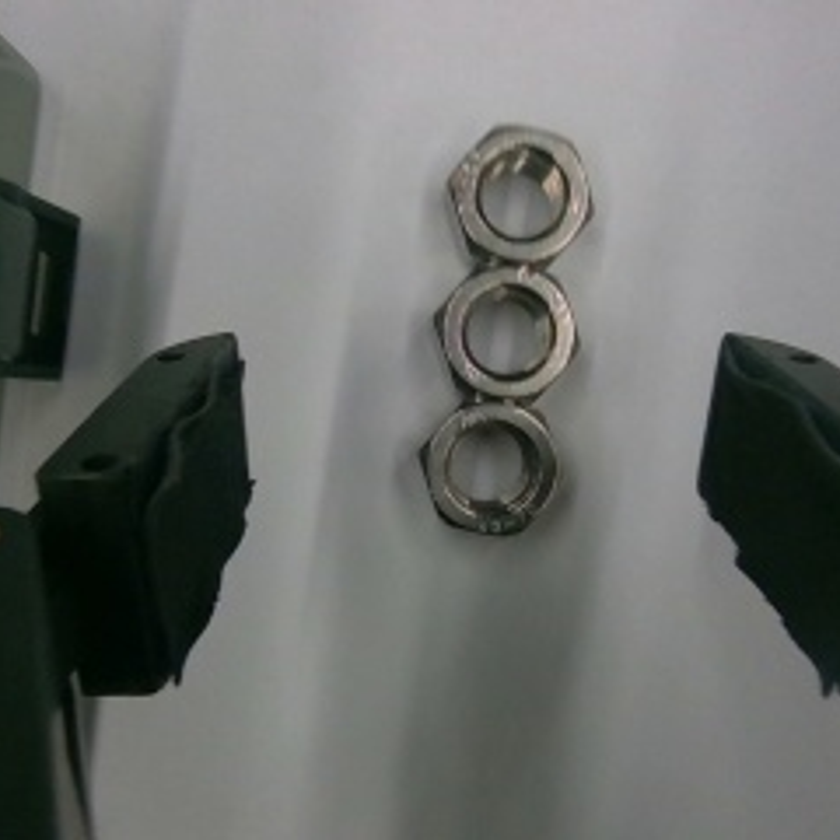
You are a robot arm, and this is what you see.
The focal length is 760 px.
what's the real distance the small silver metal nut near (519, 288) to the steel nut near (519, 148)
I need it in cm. 2.2 centimetres.
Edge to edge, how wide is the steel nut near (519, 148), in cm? 2.2 centimetres.
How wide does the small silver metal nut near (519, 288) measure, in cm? 2.1 centimetres.
